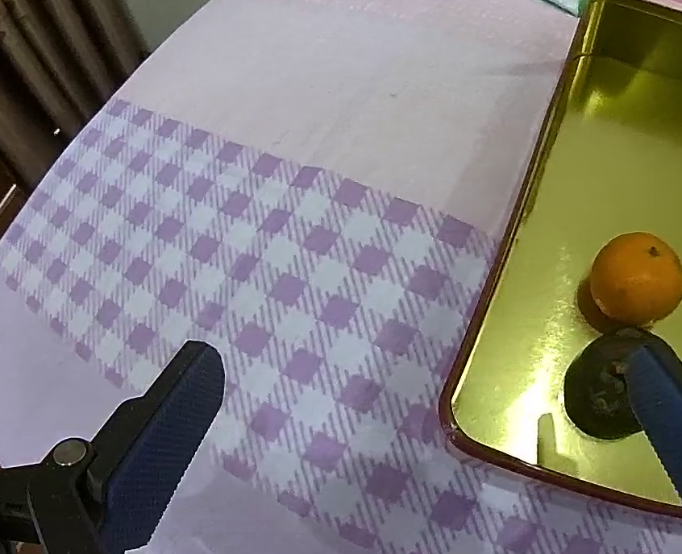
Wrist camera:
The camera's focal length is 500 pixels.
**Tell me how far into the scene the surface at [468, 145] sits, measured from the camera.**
Close to 0.230 metres.

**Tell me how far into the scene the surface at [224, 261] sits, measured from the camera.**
Close to 0.227 metres.

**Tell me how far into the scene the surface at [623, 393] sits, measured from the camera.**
Close to 0.146 metres.

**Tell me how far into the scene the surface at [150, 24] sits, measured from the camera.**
Close to 0.929 metres.

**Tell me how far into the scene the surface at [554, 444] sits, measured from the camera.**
Close to 0.166 metres.

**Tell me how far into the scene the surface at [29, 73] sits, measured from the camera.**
Close to 0.789 metres.

